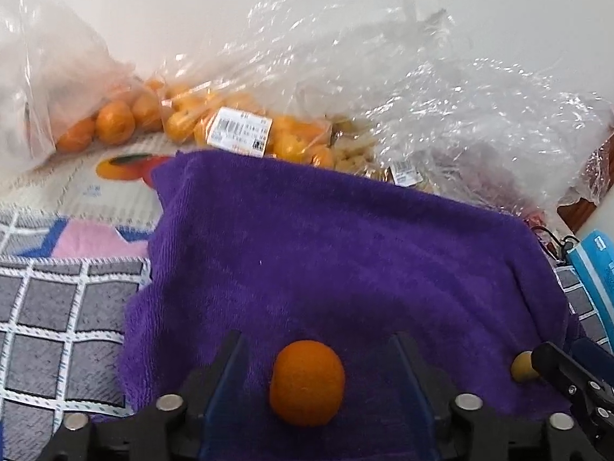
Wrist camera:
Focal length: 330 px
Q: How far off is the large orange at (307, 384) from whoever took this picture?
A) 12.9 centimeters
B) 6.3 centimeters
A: A)
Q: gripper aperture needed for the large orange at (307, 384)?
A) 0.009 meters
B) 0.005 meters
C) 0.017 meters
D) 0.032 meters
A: D)
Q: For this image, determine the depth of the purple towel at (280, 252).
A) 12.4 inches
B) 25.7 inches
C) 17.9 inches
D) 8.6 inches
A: D)
